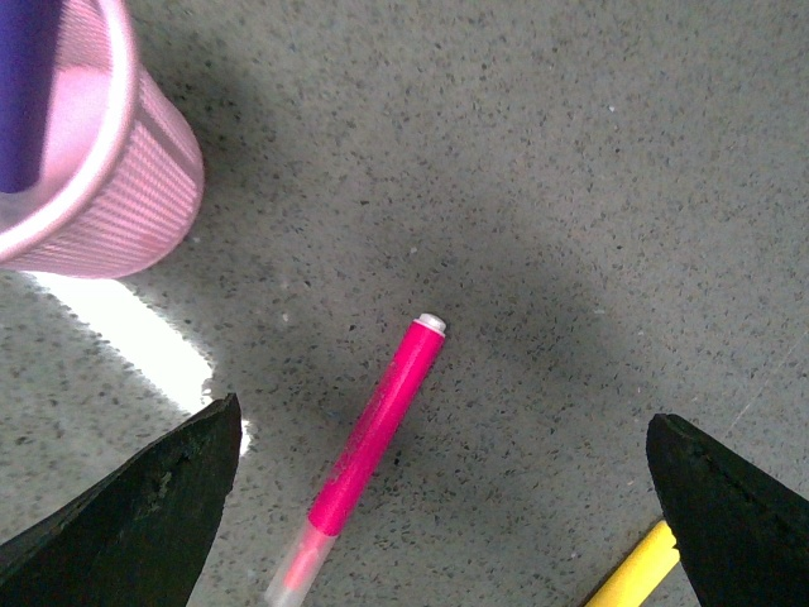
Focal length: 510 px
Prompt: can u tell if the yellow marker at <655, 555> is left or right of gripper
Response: right

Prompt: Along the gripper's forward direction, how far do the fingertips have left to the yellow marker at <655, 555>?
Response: 0.067 metres

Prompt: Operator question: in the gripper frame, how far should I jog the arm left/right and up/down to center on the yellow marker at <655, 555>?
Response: right: 0.108 metres, down: 0.144 metres

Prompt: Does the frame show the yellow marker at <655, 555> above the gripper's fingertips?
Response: no

